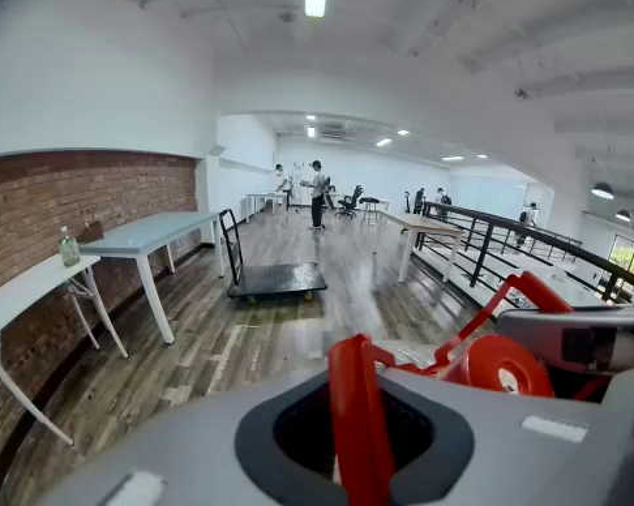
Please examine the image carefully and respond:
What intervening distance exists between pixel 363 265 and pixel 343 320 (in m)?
1.357

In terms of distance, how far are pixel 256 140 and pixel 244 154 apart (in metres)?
1.123

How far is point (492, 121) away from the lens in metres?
2.095

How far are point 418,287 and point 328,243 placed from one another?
81.85 inches

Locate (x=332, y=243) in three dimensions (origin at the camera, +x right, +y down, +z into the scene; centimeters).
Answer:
(29.6, -19.8, 391.6)

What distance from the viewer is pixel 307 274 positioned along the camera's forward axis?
220.0 centimetres

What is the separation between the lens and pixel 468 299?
1.869m

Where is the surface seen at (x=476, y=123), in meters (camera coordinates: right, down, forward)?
(2.486, -2.188, 2.250)

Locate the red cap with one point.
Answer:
(508, 367)

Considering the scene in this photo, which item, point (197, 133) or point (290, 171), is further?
point (290, 171)

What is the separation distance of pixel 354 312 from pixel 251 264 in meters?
1.707

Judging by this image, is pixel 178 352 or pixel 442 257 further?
pixel 442 257

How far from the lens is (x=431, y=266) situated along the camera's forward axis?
9.280ft

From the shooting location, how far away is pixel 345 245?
12.454 ft

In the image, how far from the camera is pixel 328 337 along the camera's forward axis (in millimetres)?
1473

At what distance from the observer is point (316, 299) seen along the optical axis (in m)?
2.010

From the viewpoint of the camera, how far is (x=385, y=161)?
5.923m

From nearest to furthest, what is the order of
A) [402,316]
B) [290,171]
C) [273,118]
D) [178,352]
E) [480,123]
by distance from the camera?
[178,352] < [402,316] < [480,123] < [273,118] < [290,171]
